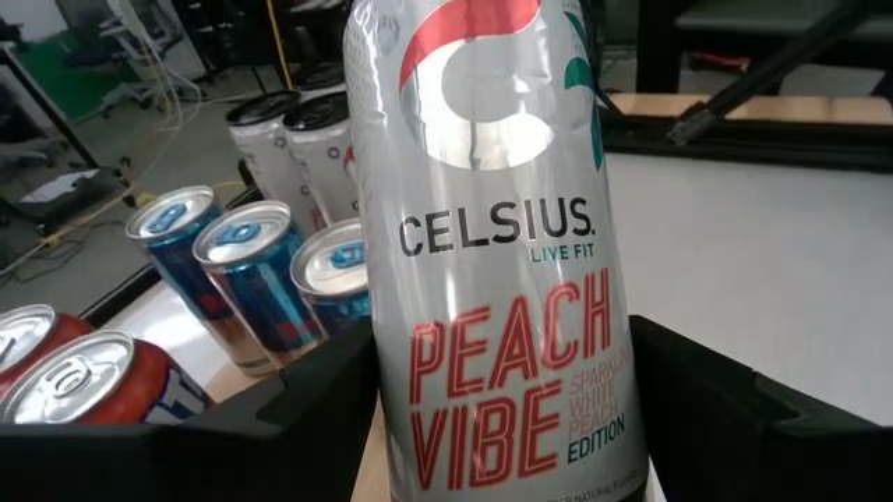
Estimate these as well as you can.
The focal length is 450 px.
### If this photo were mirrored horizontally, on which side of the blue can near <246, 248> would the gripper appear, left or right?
left

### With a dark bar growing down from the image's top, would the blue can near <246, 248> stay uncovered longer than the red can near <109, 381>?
no

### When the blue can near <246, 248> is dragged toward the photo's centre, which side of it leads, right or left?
right

